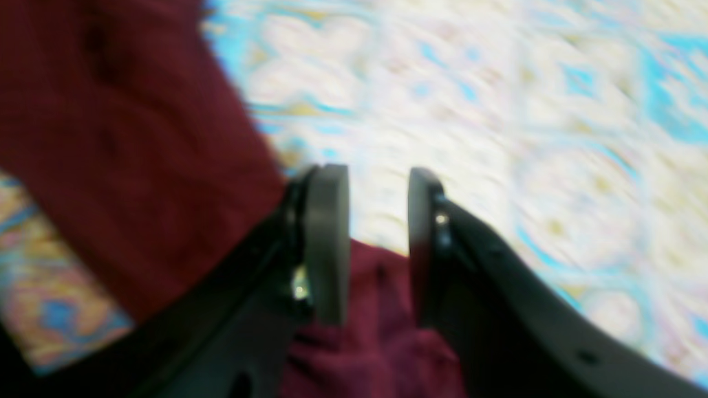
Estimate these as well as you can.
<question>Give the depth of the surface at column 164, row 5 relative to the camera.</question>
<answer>25.4 centimetres.</answer>
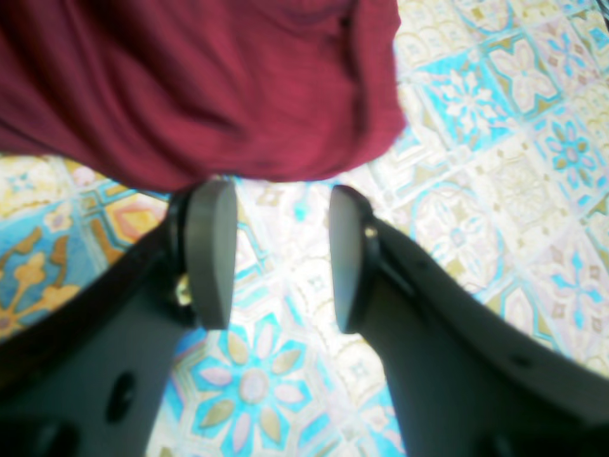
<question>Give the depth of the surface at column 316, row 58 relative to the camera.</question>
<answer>24.9 centimetres.</answer>
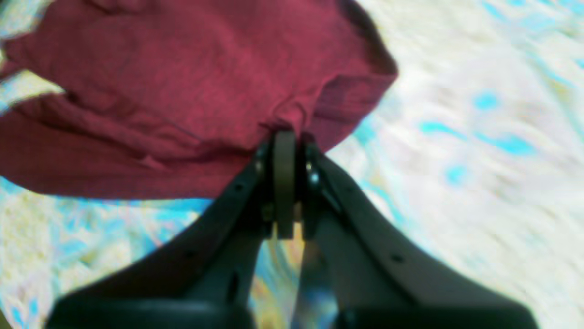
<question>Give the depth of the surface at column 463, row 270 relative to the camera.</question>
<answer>12.5 centimetres.</answer>
